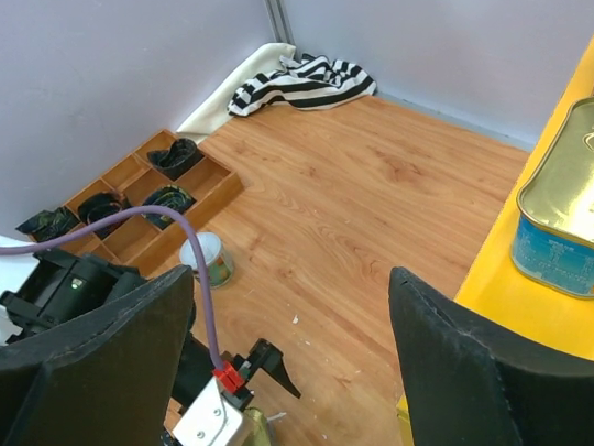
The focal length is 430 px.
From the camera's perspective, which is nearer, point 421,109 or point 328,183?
point 328,183

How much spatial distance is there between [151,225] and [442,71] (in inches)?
23.90

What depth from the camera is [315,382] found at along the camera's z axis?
570mm

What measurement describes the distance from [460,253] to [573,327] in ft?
1.457

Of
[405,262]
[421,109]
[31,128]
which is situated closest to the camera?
[405,262]

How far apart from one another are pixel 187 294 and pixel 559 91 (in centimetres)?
71.0

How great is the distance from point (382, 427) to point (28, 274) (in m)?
0.418

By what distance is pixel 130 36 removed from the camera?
0.812m

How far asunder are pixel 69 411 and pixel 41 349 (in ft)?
0.043

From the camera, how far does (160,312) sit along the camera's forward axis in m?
0.118

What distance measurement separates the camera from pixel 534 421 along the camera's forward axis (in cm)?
5.5

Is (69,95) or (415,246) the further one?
(69,95)

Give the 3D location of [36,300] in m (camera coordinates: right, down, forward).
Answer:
(-0.219, 0.065, 0.363)

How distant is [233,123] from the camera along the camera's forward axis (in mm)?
976

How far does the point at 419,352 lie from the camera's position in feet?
0.356

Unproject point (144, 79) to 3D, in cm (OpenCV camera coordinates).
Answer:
(-30.8, -29.0, 87.0)

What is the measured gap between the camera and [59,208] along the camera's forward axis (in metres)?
0.830

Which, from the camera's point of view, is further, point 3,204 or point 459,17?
point 3,204

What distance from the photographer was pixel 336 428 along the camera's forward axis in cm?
52.7

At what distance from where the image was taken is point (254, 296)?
0.676 metres

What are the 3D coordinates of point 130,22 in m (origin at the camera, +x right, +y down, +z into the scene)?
(-0.311, -0.374, 0.799)

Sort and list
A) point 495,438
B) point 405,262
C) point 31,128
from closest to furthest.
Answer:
1. point 495,438
2. point 405,262
3. point 31,128

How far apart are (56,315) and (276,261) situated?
1.279ft
